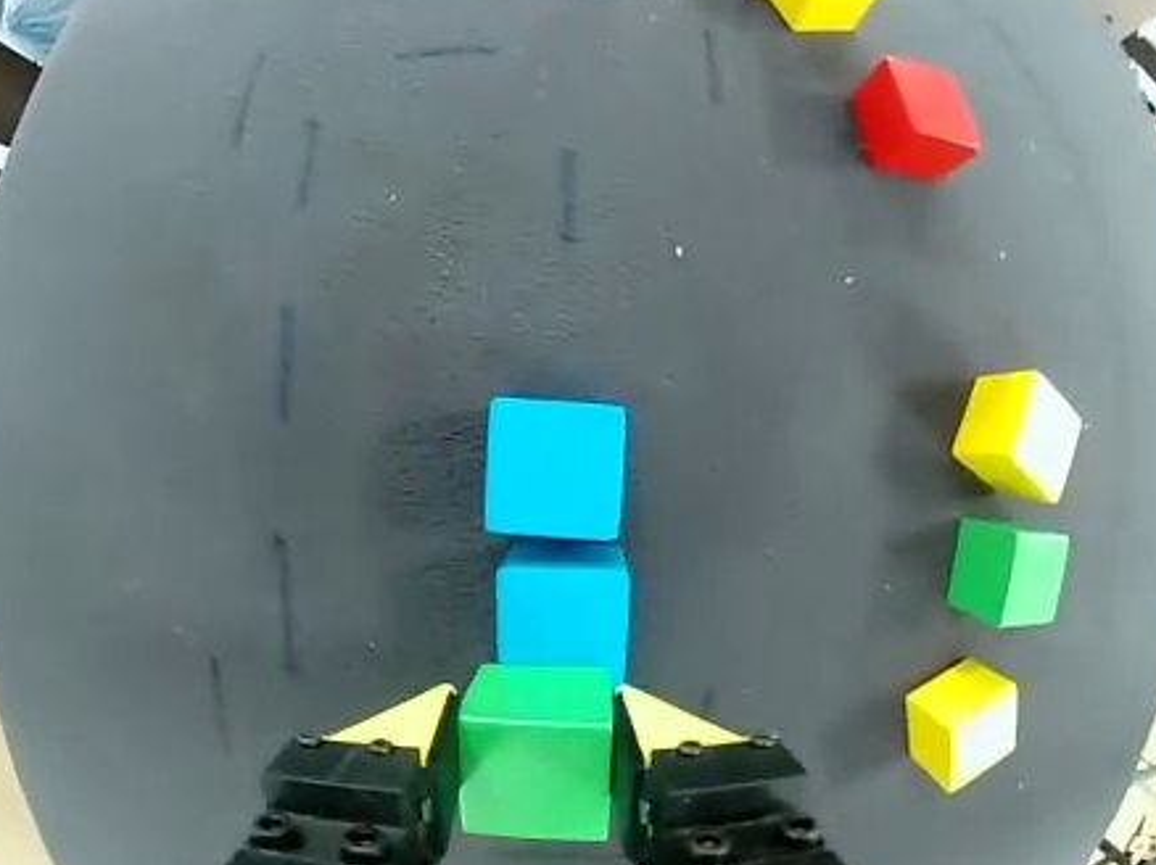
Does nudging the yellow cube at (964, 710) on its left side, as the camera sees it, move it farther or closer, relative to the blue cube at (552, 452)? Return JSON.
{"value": "farther"}
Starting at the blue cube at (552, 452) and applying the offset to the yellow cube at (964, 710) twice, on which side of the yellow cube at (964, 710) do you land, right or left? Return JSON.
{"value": "right"}
